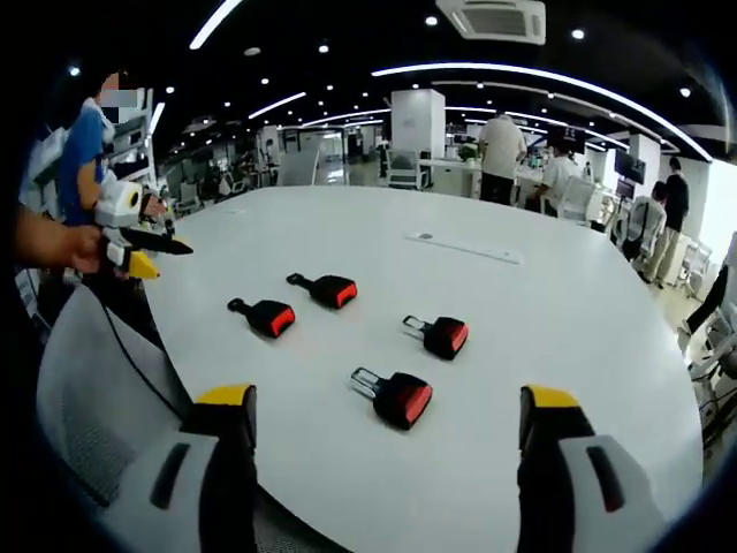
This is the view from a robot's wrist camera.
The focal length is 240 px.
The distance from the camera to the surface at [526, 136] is 4.211 meters.
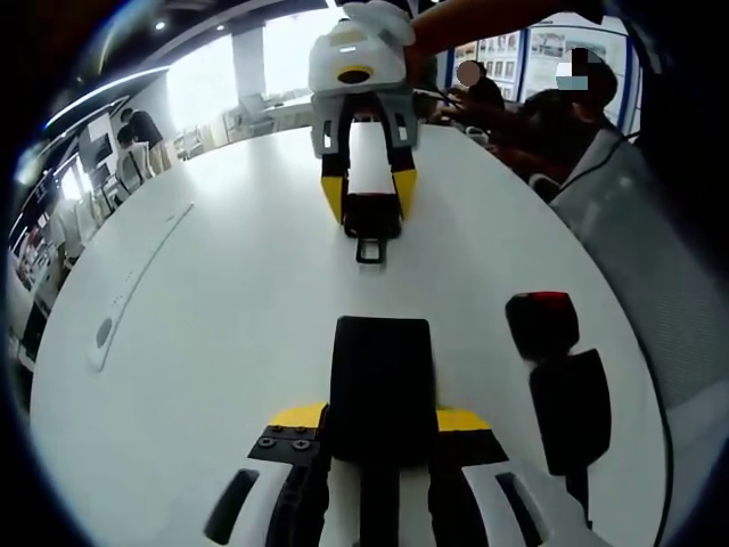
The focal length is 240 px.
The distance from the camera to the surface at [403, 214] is 0.219 meters.
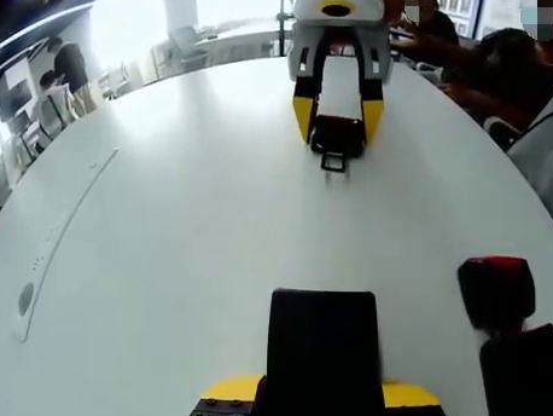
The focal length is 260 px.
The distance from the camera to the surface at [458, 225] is 0.165 meters.
